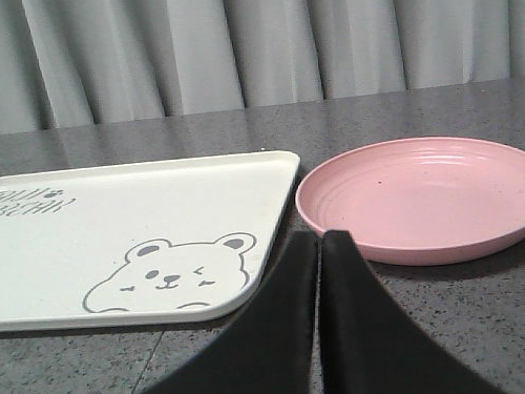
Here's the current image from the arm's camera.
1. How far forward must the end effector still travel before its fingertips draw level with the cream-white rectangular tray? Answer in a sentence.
To be level with the cream-white rectangular tray, the gripper must still advance 269 mm.
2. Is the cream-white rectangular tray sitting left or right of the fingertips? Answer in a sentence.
Compared with the jaws, the cream-white rectangular tray is off to the left.
